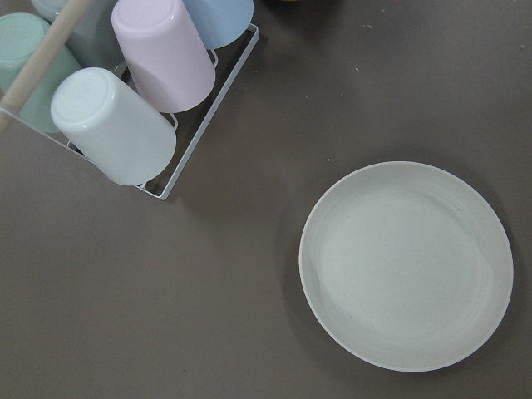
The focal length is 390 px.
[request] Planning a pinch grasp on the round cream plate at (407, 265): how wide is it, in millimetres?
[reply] ~201 millimetres
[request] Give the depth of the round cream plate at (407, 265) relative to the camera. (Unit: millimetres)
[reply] ~390 millimetres
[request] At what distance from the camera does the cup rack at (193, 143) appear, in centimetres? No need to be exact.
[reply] ~43 centimetres
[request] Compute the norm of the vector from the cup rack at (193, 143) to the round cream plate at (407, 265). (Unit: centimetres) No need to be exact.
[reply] ~26 centimetres
